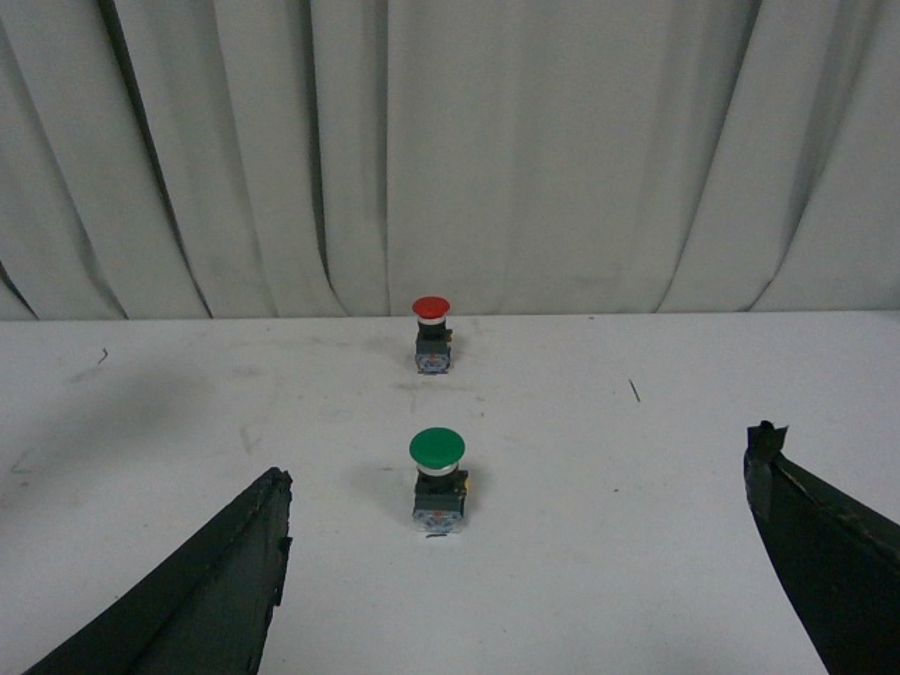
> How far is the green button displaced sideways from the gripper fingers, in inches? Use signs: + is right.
-0.7
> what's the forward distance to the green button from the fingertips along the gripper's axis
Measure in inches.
8.7
